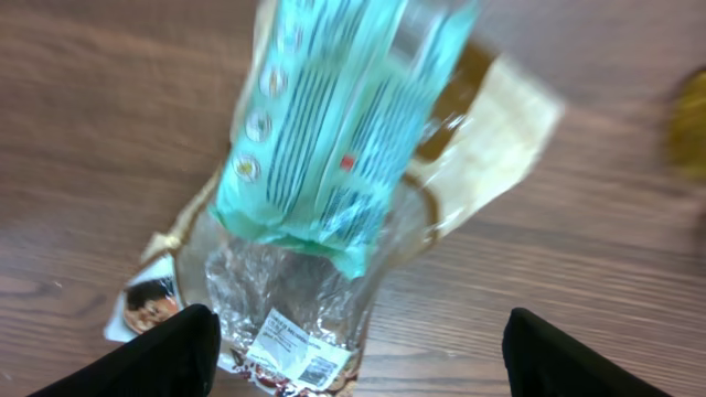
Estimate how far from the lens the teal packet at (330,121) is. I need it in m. 0.143 m
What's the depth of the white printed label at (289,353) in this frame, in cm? 19.1 cm
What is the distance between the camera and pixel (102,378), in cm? 5.9 cm
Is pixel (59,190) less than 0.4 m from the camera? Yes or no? yes
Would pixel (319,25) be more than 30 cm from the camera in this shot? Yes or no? no
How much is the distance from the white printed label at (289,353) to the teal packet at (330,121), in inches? 4.9 in
